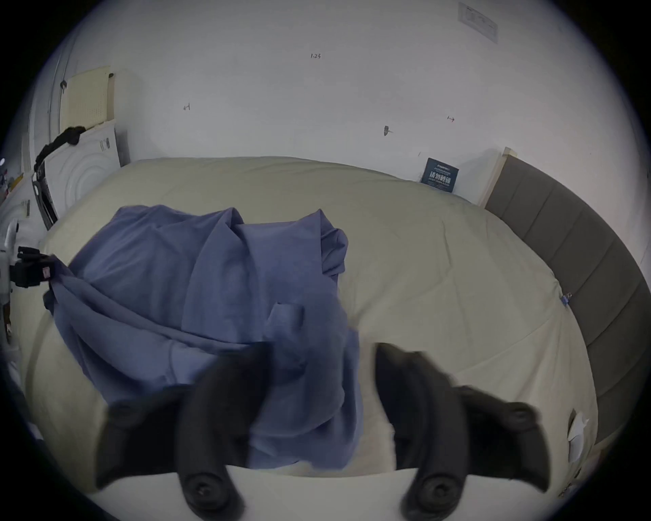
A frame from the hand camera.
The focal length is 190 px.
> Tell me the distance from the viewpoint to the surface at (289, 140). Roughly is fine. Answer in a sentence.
Relative to the camera, the surface at (289, 140) sits at a depth of 29 in.
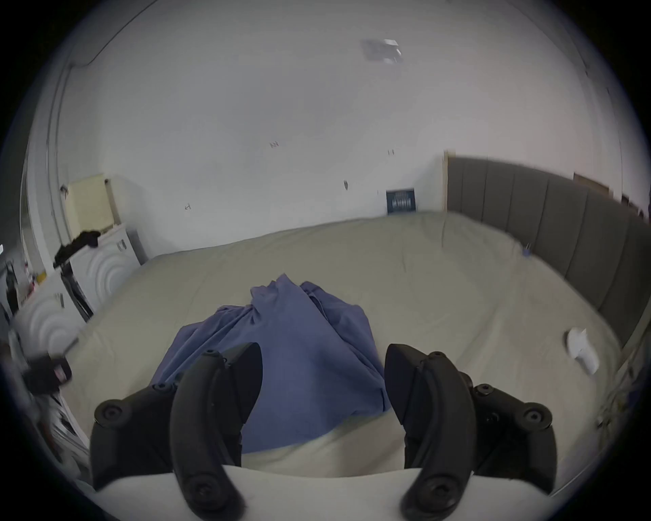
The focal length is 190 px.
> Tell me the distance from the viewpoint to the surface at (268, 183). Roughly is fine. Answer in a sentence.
Relative to the camera, the surface at (268, 183) sits at a depth of 38 in.
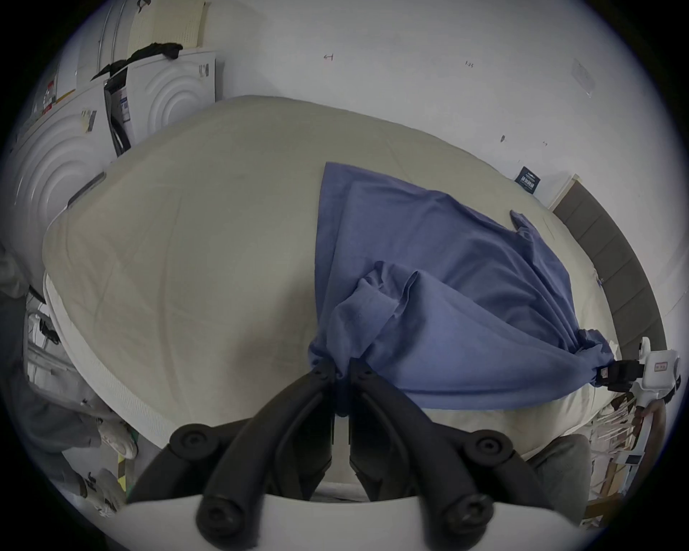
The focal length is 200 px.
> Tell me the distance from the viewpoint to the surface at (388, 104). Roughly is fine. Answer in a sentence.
Relative to the camera, the surface at (388, 104) sits at a depth of 30 in.
